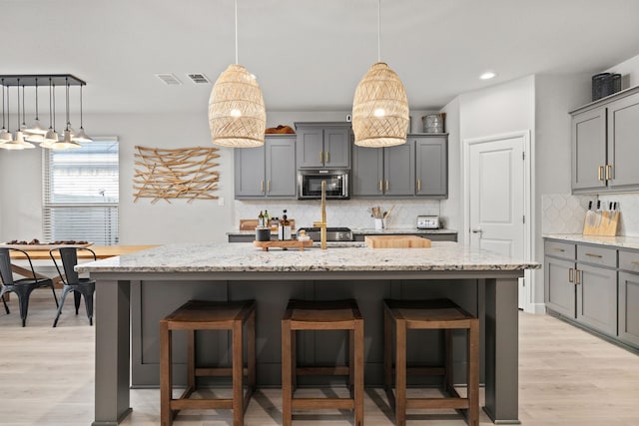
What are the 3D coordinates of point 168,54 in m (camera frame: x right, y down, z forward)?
(-1.41, -1.48, 3.83)

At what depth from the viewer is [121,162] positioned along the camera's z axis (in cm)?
604

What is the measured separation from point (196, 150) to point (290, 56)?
104 inches

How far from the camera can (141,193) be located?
6.03m

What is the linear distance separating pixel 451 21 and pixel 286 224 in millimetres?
2041

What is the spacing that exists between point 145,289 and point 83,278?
88.7 inches

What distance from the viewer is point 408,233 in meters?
5.40

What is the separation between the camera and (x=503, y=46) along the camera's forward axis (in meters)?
3.69

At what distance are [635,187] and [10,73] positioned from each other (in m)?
6.11

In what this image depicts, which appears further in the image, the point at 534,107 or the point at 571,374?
the point at 534,107

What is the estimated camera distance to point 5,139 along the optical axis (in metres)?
4.38

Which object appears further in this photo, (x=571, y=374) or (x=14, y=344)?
(x=14, y=344)

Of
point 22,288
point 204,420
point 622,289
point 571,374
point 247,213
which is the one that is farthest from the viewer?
point 247,213

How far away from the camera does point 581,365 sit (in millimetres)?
3035

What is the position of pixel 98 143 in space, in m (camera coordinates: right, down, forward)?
(-3.27, -1.03, 6.07)

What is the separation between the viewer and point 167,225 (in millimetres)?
6070

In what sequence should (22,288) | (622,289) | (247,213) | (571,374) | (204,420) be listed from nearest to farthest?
(204,420) < (571,374) < (622,289) < (22,288) < (247,213)

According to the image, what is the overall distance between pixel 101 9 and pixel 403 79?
2991 mm

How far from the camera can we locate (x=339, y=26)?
3271 millimetres

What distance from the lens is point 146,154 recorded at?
6031 mm

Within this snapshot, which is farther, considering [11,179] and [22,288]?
[11,179]

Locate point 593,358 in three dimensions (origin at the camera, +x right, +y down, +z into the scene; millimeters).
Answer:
(2121, 1128, 3182)

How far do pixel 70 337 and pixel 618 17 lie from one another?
5319mm
